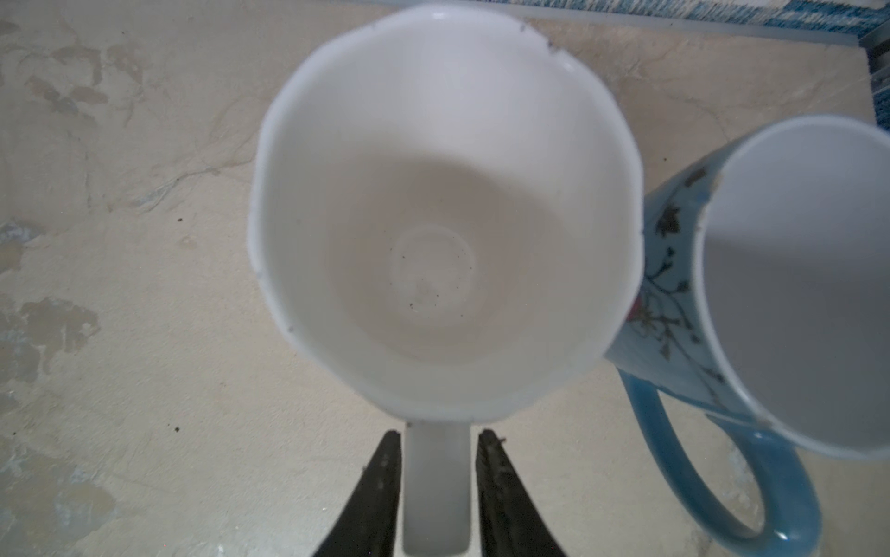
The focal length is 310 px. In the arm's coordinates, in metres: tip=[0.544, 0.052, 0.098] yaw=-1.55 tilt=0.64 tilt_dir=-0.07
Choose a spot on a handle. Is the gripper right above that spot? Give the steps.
Handle: at (446, 469)
Spot straight below the gripper: (436, 453)
Gap right in the image ≈ 0.000 m
Gap up in the image ≈ 0.005 m, ignoring height (the point only appears below the landing spot because of the viewpoint)
Image right, in the arm's axes = (cos(yaw), sin(yaw)) = (cos(-1.55), sin(-1.55)) = (0.021, -1.000)
Image up, in the arm's axes = (-sin(yaw), cos(yaw)) = (1.000, 0.021)
Move = gap right · image right + gap up · image up = 0.000 · (0.021, -1.000) + 0.005 · (1.000, 0.021) = (0.005, 0.000) m
Goal = tip + move = (0.544, 0.052) + (0.005, 0.000) = (0.549, 0.052) m
Distance to move = √(0.005² + 0.000²) = 0.005 m
Lined up (within 0.02 m)? 0.005 < 0.02, so yes
